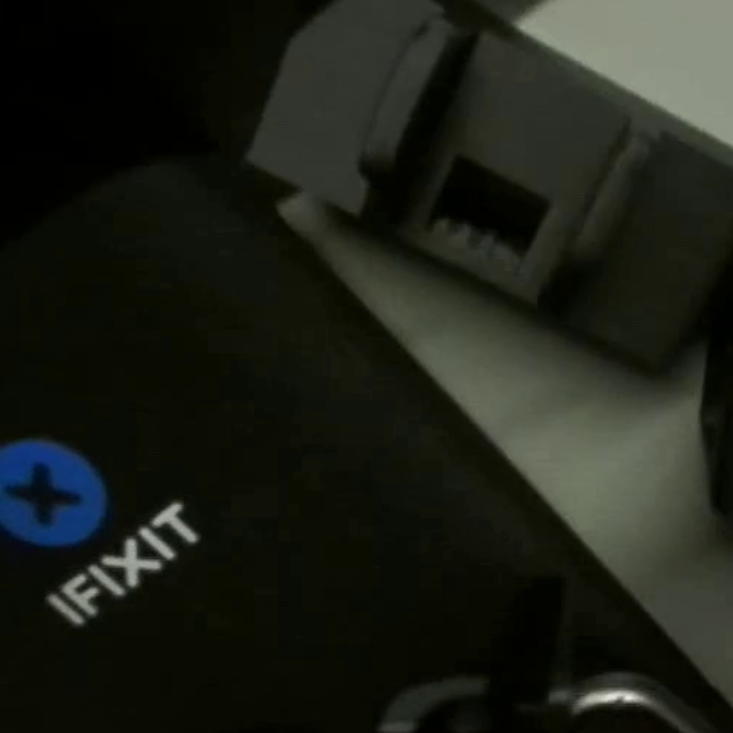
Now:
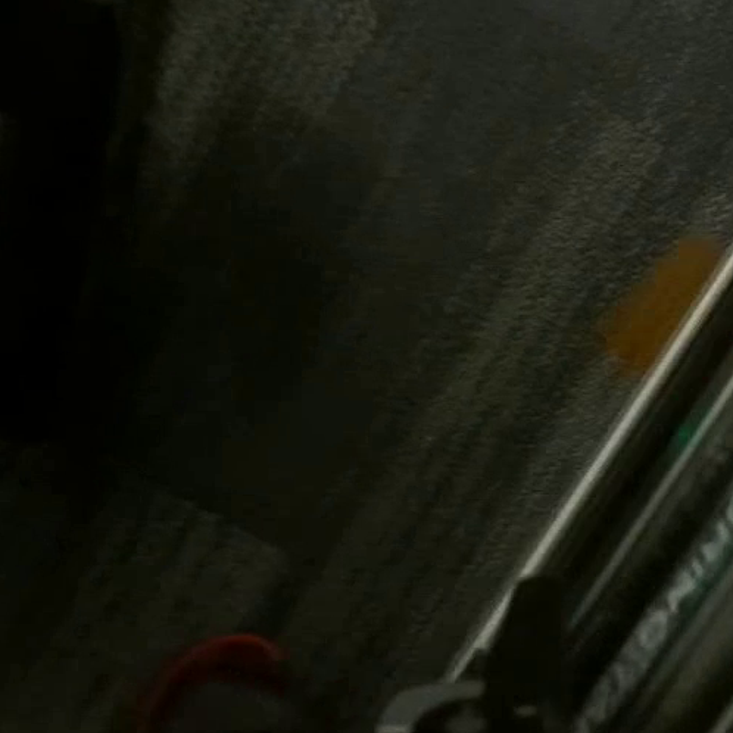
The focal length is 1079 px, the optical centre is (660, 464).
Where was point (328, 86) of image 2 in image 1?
out of view
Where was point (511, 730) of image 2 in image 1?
on the gripper
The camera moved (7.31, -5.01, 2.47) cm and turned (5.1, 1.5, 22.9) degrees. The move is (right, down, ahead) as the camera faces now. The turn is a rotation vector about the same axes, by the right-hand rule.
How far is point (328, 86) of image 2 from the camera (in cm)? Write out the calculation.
Same point in image 1: out of view, so can't triangulate
Depth: about 91.8 cm
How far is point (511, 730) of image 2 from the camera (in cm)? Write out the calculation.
Same point in image 1: it moves with the camera, so can't triangulate
Depth: about 11.5 cm
